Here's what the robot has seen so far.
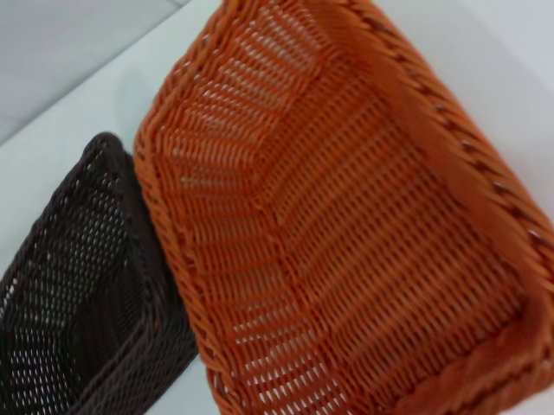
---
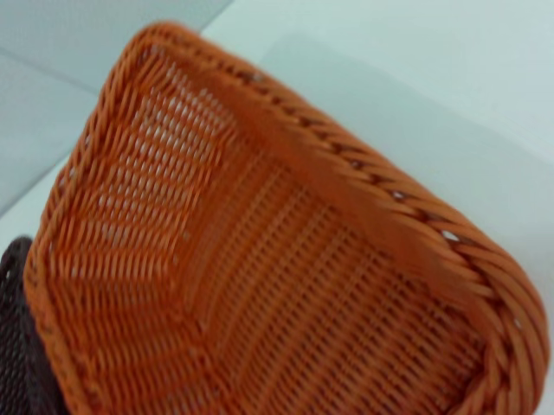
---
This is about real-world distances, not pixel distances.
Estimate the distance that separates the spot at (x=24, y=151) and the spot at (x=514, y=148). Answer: Just about 54.3 centimeters.
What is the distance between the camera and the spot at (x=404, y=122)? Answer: 32.0 centimeters from the camera.
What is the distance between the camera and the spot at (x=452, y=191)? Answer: 28.7 centimeters from the camera.
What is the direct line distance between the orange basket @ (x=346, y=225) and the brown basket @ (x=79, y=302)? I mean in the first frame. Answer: roughly 34.6 centimeters
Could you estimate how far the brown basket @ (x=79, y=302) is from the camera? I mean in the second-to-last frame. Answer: Roughly 57.6 centimeters.
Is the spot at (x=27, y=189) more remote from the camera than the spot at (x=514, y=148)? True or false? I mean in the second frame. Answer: true
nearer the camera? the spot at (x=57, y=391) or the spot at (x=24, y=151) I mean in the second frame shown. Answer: The spot at (x=57, y=391), by the look of it.
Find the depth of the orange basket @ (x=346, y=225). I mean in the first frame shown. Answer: Around 37.6 centimeters.
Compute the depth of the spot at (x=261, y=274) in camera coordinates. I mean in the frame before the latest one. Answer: About 39.0 centimeters from the camera.
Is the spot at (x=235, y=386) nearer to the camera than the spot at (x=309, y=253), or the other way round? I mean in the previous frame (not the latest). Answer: The spot at (x=235, y=386), it seems.
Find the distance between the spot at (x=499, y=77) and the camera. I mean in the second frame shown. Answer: It's about 28.6 centimeters away.
